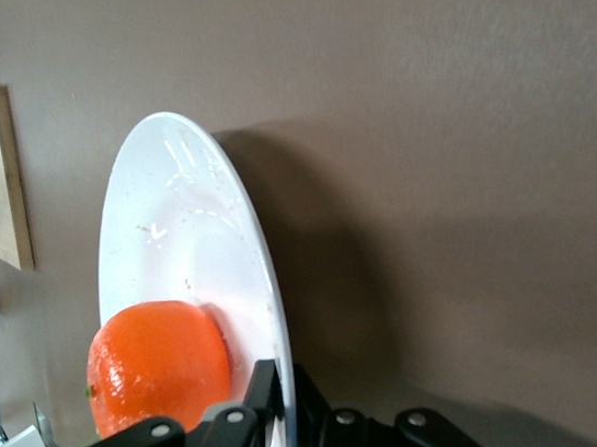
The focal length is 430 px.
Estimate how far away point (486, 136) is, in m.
0.127
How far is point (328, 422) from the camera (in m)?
0.111
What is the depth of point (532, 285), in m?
0.124
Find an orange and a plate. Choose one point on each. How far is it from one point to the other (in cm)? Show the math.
Orange: pixel (157, 357), depth ≈ 18.3 cm
Plate: pixel (182, 236), depth ≈ 22.7 cm
Gap across the image ≈ 5.3 cm
Depth gap = 22.7 − 18.3 = 4.4 cm
Total distance = √(gap across the image² + depth gap²) = √(5.3² + 4.4²) = 6.9 cm
